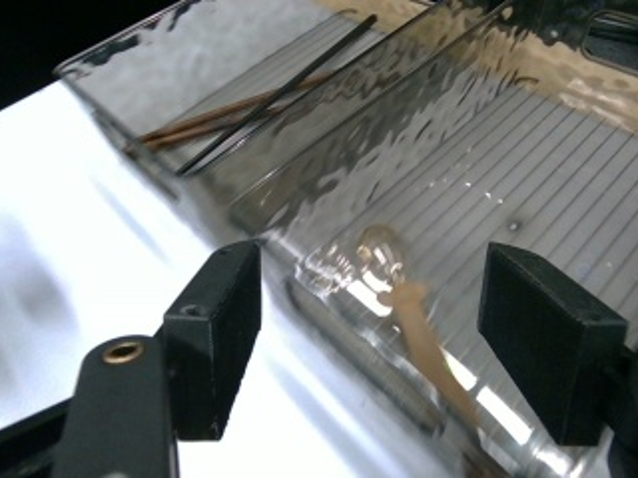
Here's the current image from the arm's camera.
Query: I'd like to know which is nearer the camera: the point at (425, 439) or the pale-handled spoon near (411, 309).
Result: The point at (425, 439).
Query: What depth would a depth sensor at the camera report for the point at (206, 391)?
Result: 2.9 in.
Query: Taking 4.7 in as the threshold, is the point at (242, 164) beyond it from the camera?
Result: Yep.
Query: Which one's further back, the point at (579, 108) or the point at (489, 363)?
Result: The point at (579, 108).
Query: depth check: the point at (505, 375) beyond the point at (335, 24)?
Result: Nope.
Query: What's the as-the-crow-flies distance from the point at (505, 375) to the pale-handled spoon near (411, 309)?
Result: 2.1 in.
